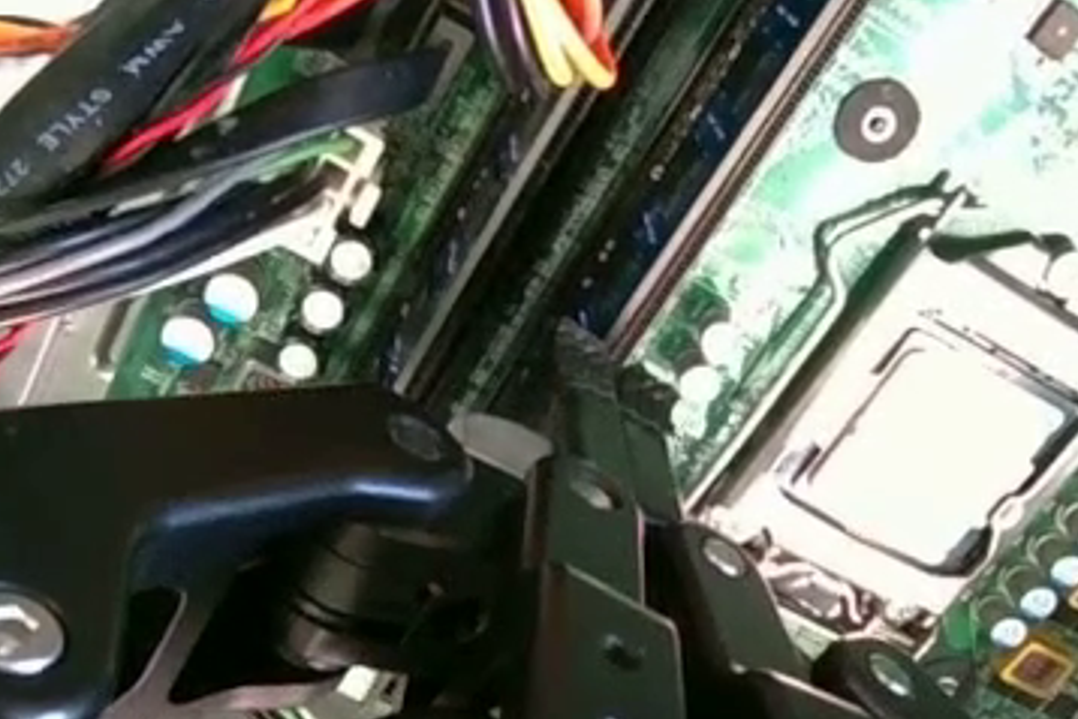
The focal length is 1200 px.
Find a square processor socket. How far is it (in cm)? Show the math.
Position in the image: (916, 437)
Endpoints: (807, 558), (1049, 302)
Size in pixels = √((1049 - 807)² + (558 - 302)²) = 352 px
Physical size ≈ 5.4 cm
Depth = focal length · physical size / size in pixels = 1200 · 5.4 / 352 = 18.4 cm
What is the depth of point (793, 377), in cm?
18.5
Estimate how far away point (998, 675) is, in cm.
21.6
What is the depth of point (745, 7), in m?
0.155
